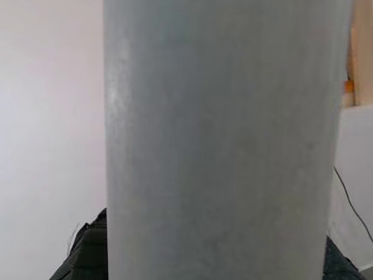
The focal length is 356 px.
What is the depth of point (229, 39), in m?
0.05
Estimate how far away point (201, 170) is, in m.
0.05
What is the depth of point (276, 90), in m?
0.05
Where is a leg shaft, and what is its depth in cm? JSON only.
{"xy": [221, 172], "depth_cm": 5.2}
